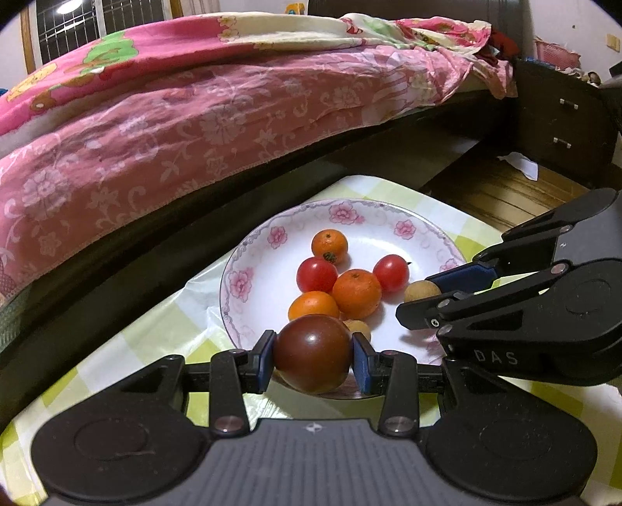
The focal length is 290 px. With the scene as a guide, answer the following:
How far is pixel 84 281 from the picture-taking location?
185 millimetres

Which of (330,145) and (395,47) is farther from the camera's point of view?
(395,47)

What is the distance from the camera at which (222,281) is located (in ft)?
0.666

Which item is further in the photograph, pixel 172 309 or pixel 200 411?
pixel 172 309

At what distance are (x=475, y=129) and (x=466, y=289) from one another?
2.487ft

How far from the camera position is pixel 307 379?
122 millimetres

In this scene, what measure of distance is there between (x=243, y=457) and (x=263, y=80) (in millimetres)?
292

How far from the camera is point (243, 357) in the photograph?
0.108 m

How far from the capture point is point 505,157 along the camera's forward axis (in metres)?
1.024

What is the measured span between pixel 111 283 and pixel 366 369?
20.6cm

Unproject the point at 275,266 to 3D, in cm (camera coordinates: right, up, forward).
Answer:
(-3.1, 0.4, 24.2)

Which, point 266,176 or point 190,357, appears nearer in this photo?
point 190,357

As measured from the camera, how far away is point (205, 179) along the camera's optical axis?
233 mm

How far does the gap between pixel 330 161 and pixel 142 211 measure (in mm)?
211

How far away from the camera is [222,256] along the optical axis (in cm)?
25.7

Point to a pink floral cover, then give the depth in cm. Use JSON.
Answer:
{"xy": [194, 128], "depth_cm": 20.7}

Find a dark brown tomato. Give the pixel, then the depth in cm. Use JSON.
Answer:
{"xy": [313, 353], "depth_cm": 12.1}

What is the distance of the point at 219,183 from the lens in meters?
0.254

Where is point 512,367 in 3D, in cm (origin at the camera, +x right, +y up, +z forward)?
(7.0, -3.4, 7.9)
